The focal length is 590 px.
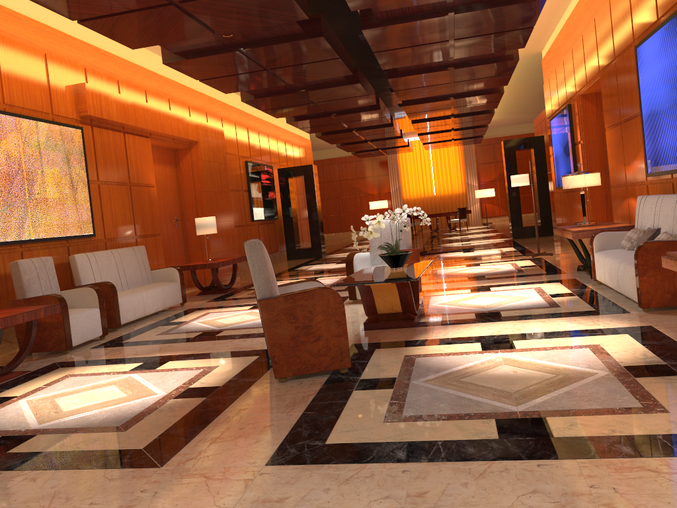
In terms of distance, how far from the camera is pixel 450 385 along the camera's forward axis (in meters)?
3.48

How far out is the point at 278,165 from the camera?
1666cm

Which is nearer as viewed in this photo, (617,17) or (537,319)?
(537,319)

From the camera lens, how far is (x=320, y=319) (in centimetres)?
391

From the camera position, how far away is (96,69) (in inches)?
327

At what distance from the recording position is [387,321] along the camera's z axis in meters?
5.33

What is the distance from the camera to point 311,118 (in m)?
13.2

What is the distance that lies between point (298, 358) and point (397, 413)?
986mm

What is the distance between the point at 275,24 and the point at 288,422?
4.82 meters

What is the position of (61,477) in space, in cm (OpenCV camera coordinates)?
(-128, 114, 271)

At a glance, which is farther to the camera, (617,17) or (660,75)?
(617,17)

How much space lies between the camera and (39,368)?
5224 mm

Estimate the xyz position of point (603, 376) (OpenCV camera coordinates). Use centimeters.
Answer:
(151, 83, 335)

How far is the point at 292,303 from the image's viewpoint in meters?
3.87

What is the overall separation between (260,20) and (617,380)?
506 centimetres

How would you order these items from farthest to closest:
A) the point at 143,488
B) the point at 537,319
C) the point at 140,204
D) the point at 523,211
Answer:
the point at 523,211
the point at 140,204
the point at 537,319
the point at 143,488

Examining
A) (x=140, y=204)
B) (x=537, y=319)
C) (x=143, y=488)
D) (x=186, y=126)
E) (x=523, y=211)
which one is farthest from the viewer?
(x=523, y=211)

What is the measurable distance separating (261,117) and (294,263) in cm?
412

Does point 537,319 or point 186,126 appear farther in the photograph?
point 186,126

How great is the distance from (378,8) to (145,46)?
2.76 meters

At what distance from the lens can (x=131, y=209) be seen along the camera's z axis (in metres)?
8.80

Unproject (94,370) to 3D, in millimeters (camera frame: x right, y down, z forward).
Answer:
(-2039, 1167, 4904)

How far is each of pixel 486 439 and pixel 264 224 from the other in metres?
12.5
